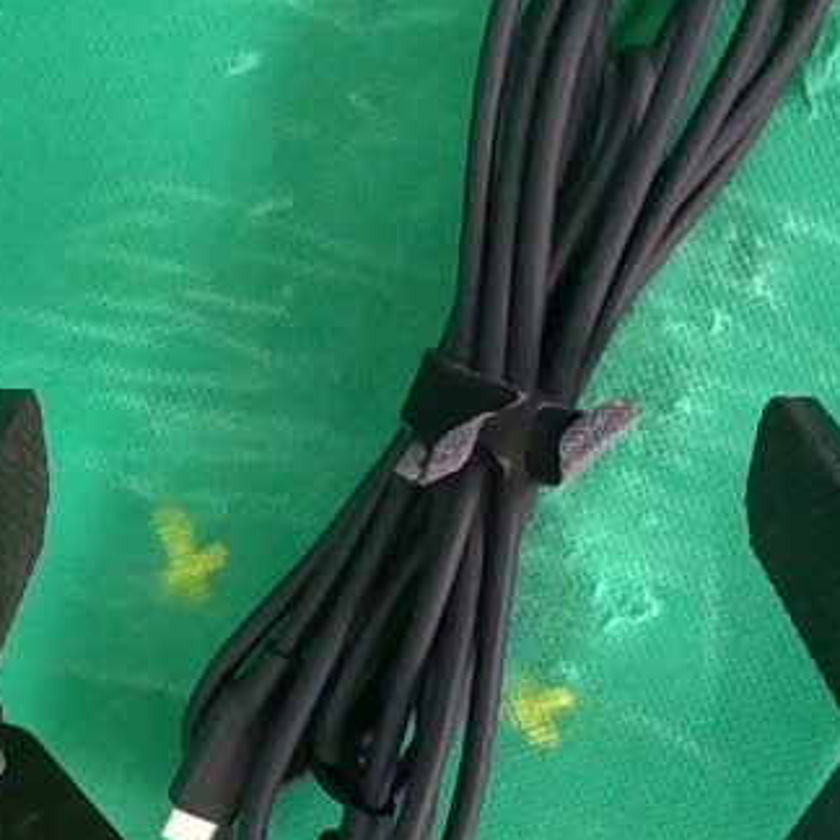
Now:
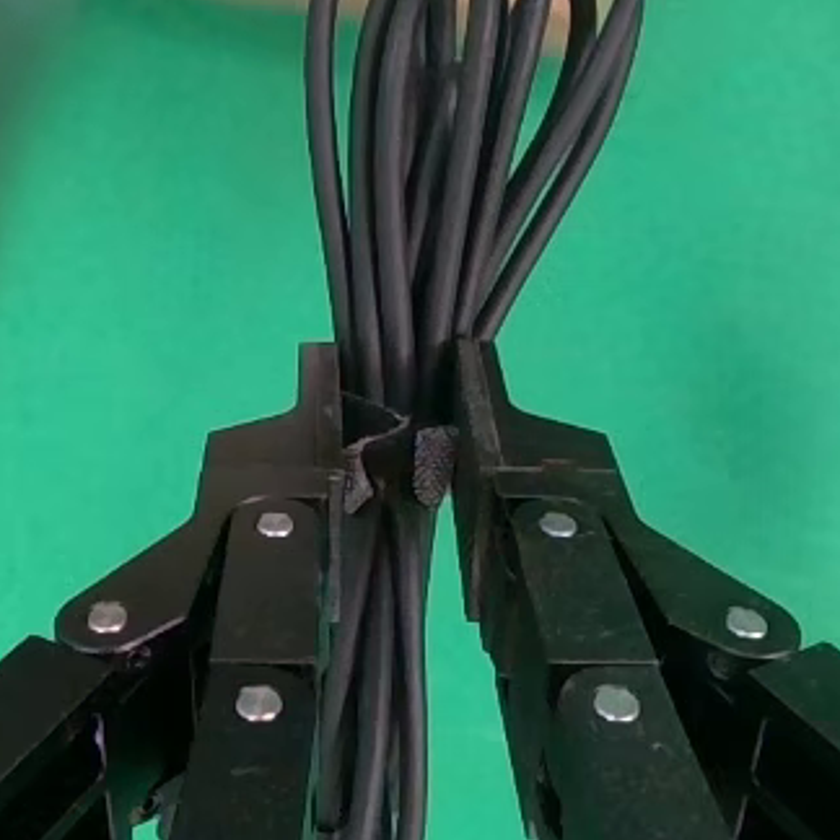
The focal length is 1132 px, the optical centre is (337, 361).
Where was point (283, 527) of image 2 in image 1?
on the gripper
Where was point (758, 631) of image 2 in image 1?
on the gripper
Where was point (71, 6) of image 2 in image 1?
out of view
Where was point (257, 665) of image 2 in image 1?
on the gripper
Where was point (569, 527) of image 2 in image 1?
on the gripper
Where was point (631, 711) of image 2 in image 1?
on the gripper
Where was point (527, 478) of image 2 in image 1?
on the gripper
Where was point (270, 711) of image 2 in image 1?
on the gripper
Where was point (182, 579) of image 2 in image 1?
on the gripper
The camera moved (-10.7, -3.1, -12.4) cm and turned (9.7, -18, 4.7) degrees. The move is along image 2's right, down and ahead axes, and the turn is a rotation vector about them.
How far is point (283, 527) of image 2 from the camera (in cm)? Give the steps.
Match in image 1: it moves with the camera, so can't triangulate
Estimated depth ≈ 12.1 cm
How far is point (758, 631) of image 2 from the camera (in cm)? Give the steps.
Match in image 1: it moves with the camera, so can't triangulate
Estimated depth ≈ 10.7 cm
